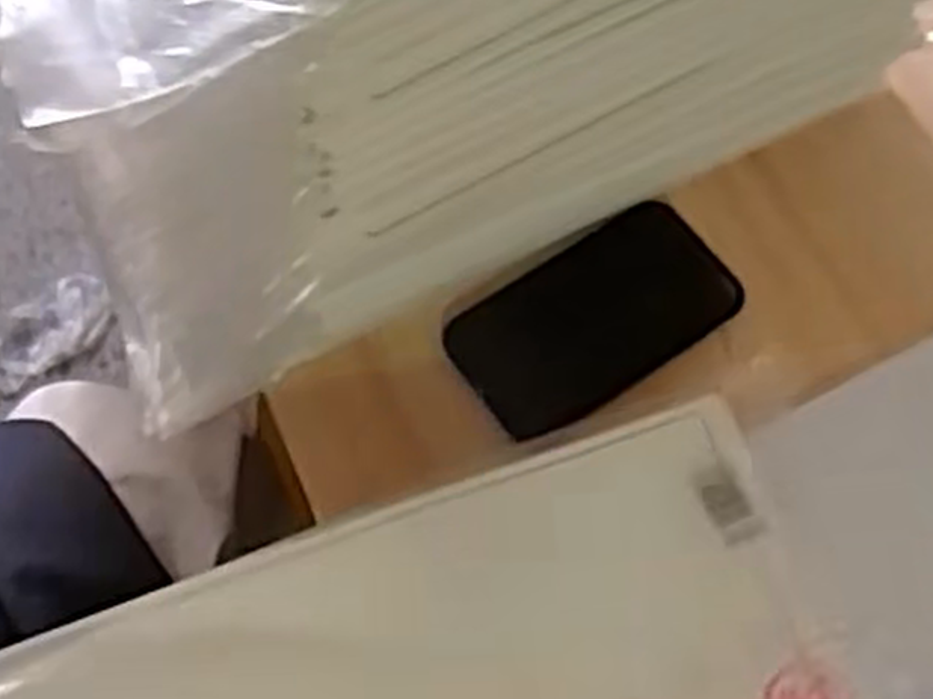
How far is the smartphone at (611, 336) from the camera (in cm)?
62.7
